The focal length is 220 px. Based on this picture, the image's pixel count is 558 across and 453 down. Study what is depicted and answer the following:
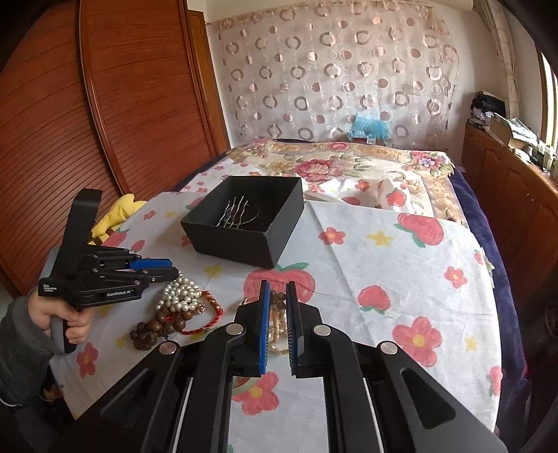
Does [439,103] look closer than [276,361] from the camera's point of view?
No

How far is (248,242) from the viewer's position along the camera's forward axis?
23.1cm

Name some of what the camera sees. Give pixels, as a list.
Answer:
- gold chain (277, 334)

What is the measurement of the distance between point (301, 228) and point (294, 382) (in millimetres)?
202

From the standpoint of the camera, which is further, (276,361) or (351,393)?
(276,361)

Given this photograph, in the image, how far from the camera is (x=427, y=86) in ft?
3.78

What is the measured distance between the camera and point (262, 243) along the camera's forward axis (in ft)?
0.73

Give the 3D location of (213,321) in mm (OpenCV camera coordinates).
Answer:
(-67, 91, 205)

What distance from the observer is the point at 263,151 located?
1.31m

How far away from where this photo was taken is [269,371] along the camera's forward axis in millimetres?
161

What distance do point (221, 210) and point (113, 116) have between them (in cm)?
85.7

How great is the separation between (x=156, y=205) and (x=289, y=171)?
30.26 inches

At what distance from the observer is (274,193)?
31.8 cm

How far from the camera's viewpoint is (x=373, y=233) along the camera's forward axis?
0.27m

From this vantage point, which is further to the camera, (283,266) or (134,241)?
(134,241)

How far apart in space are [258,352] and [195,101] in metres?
1.42

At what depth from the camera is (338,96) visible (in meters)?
1.59

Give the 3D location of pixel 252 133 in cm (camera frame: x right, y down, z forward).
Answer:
(-27.5, -109.6, 214.8)
